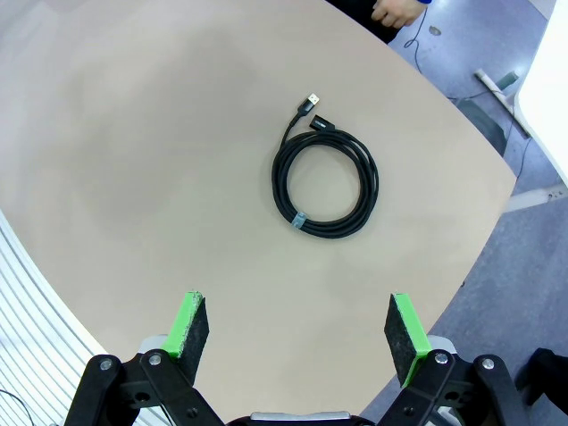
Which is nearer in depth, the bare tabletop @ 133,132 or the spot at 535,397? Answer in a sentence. In the depth comparison of the bare tabletop @ 133,132 and the spot at 535,397, the closer one is the bare tabletop @ 133,132.
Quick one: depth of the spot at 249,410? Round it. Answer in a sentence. The camera sees the spot at 249,410 at a depth of 14 inches.
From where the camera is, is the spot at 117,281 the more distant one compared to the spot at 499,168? no
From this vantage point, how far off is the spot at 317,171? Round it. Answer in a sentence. In this image, the depth of the spot at 317,171 is roughly 16 inches.
